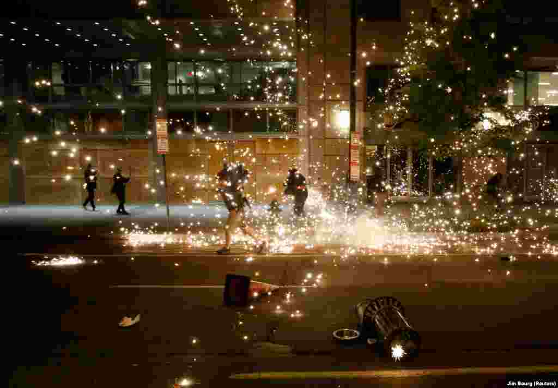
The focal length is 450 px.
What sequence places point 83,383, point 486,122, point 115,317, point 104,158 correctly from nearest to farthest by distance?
1. point 83,383
2. point 115,317
3. point 486,122
4. point 104,158

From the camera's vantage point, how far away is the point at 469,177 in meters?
17.5

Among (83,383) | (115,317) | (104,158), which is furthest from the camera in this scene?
(104,158)

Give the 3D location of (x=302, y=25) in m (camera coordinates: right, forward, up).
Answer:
(0.86, 16.69, 6.22)

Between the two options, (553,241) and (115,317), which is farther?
(553,241)

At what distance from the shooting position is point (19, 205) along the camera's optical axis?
18.4m

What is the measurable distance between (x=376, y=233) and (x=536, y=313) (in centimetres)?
590

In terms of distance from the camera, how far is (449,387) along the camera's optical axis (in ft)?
13.5

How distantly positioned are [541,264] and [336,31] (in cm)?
1115

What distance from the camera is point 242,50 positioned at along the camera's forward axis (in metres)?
17.9

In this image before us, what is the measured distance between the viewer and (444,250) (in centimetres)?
998

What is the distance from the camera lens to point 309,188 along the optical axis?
1694 cm

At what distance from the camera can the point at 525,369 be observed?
4418 mm

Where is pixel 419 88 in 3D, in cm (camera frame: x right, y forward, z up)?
(390, 1247, 292)

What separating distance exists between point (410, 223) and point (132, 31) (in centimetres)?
1160

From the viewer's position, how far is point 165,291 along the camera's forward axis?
282 inches

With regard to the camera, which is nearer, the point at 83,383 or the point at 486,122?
the point at 83,383

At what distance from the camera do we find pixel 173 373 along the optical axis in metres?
4.41

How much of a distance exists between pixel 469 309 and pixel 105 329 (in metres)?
4.76

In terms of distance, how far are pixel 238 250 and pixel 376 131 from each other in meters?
9.56

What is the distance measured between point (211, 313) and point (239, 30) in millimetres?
12395

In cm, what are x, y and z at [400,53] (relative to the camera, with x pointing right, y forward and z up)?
(455, 1684, 524)

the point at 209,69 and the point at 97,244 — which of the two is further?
the point at 209,69
